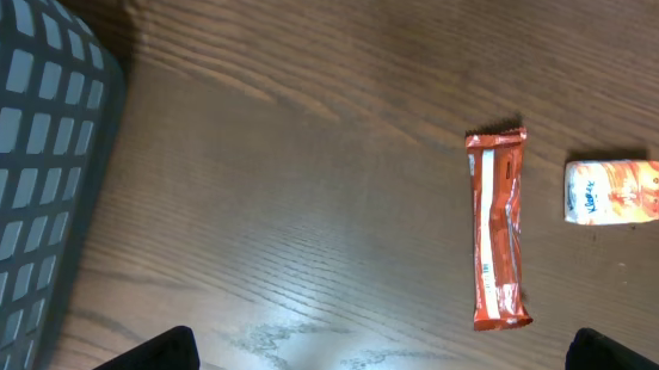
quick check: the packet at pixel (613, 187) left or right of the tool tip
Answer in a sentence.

In the photo, the packet at pixel (613, 187) is found to the right of the gripper.

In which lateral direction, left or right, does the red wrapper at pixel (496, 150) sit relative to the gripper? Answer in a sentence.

The side of the gripper that the red wrapper is on is the right.

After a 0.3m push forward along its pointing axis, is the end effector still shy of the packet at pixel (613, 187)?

No.

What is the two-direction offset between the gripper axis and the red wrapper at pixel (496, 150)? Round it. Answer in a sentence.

To line the gripper up with the red wrapper at pixel (496, 150) in its own frame, it should move 0.10m right and 0.03m down.

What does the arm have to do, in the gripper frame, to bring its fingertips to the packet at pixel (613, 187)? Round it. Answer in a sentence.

In the end effector's own frame, reaching the packet at pixel (613, 187) takes a move of 0.20m right, 0.05m down and 0.23m forward.

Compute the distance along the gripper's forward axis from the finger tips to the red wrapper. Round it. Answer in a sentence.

Along the gripper's pointing direction, the red wrapper lies ahead of the fingertips by 0.26m.

